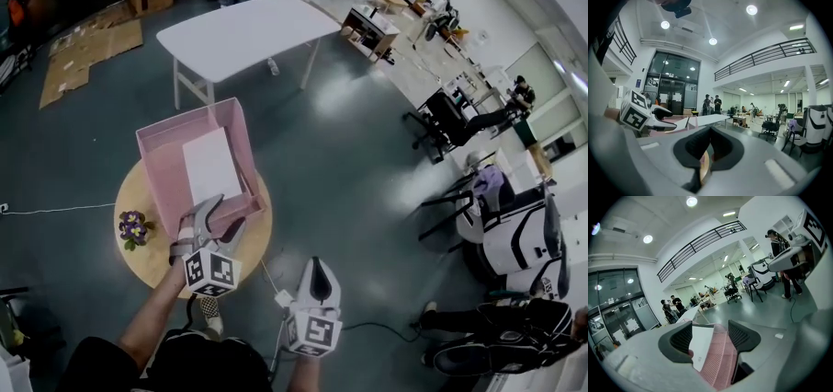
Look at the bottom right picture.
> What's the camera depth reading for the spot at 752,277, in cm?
171 cm.
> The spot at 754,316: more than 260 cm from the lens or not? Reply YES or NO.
NO.
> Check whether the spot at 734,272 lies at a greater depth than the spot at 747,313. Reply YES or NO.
YES.
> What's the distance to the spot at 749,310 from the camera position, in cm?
134 cm.
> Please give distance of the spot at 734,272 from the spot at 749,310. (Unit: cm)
484 cm.
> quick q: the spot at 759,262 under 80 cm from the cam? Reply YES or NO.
NO.
